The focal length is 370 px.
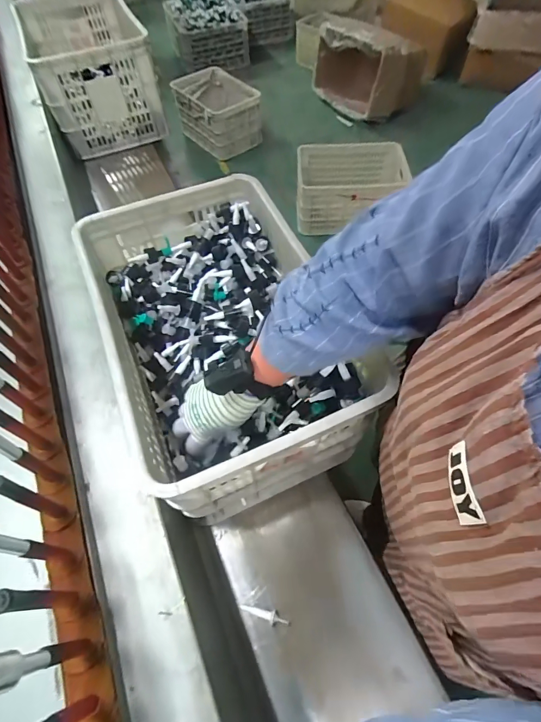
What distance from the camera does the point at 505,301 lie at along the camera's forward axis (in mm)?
231

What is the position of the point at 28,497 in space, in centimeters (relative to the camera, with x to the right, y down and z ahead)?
(-27.2, 15.4, 41.5)

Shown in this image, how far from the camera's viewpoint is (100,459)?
21.83 inches

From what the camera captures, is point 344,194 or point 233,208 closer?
point 233,208

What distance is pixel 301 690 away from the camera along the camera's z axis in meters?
0.542

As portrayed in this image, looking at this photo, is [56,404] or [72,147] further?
[72,147]

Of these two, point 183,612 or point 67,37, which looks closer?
point 183,612

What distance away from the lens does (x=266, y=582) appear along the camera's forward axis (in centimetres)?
62.3

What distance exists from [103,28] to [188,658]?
5.828 ft

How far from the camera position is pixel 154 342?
706 millimetres

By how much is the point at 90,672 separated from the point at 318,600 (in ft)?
1.166

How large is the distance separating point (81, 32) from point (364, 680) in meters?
1.928

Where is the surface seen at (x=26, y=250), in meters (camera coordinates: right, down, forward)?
(-0.488, -0.220, 0.738)

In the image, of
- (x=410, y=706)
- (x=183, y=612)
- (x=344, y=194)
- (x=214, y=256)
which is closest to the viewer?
(x=183, y=612)

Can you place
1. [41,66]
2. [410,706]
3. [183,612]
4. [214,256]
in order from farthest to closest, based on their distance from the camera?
[41,66], [214,256], [410,706], [183,612]

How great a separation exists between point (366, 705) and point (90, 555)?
0.447 metres

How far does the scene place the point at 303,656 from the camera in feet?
1.870

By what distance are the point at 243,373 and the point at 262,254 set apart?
35.3 cm

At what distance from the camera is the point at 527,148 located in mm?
202

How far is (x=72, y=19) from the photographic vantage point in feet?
3.989

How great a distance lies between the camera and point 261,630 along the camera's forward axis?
587 millimetres

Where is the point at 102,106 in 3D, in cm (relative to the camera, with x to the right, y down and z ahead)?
(-51.4, -77.7, 113.1)

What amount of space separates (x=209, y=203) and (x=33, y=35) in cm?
109.4
